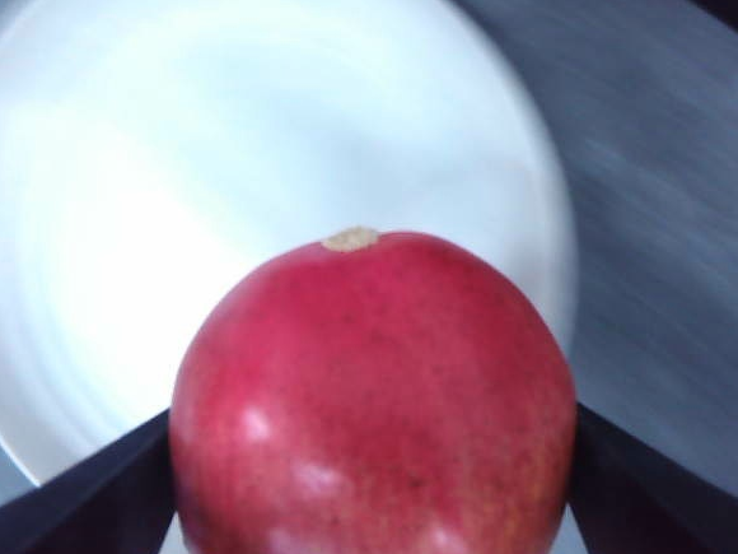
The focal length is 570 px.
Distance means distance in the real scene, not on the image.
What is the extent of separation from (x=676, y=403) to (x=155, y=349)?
0.18 metres

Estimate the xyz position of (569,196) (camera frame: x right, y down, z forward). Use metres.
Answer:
(0.066, -0.026, 0.190)

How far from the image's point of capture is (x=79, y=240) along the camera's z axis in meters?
0.21

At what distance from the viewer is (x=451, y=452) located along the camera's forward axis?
82mm

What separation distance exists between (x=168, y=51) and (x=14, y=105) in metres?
0.06

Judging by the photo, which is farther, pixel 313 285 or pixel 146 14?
pixel 146 14

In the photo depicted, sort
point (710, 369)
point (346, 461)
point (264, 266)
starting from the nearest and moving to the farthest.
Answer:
point (346, 461)
point (264, 266)
point (710, 369)

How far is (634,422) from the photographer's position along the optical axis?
0.19 m

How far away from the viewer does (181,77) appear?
203 mm

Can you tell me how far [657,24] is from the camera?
0.18m

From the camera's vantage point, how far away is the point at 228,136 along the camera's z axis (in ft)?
0.66

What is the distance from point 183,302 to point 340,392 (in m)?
0.14

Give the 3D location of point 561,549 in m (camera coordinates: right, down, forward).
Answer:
(0.066, 0.093, 0.197)

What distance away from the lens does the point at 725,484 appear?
0.620 feet

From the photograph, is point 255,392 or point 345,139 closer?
point 255,392

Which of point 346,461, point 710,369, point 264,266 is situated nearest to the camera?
point 346,461

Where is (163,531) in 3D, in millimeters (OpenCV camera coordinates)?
(-36, 45, 102)

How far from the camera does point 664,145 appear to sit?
0.18m

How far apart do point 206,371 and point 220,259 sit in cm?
11.7

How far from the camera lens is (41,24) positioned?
8.19 inches

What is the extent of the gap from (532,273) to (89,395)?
16.5cm

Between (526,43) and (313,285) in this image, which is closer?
(313,285)

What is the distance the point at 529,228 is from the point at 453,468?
12.6 cm
